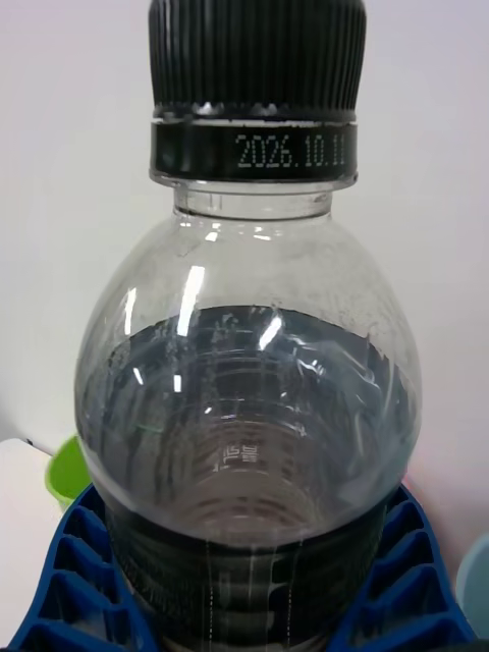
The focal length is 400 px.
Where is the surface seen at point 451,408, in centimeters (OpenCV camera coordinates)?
(14.6, 5.4, 27.4)

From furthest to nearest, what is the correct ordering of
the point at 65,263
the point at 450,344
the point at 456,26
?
the point at 65,263, the point at 450,344, the point at 456,26

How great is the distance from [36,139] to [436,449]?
50.9 centimetres

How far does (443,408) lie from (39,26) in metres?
0.492

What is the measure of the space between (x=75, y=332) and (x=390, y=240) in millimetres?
451

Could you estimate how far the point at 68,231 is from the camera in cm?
48.0

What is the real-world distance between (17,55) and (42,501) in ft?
2.148

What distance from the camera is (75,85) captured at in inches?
15.04

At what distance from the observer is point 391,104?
23.3 centimetres

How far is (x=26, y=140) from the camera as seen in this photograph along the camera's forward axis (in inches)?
18.07

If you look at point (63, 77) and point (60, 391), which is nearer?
point (63, 77)

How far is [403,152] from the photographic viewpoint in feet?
0.779

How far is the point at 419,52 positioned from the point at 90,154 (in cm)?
31.7

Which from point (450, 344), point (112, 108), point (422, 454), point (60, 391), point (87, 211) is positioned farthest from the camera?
point (60, 391)

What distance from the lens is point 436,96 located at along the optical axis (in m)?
0.218

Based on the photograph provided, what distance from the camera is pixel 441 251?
0.244m

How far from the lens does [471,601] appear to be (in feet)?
0.685

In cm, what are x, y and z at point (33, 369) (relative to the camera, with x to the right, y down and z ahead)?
(-36.8, 7.1, 70.8)

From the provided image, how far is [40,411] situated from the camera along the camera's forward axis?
2.502 ft

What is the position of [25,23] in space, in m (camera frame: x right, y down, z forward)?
(-0.210, -0.299, 0.388)

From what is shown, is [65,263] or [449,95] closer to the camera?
[449,95]

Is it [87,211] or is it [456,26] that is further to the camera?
[87,211]

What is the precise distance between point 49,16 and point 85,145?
0.364 ft
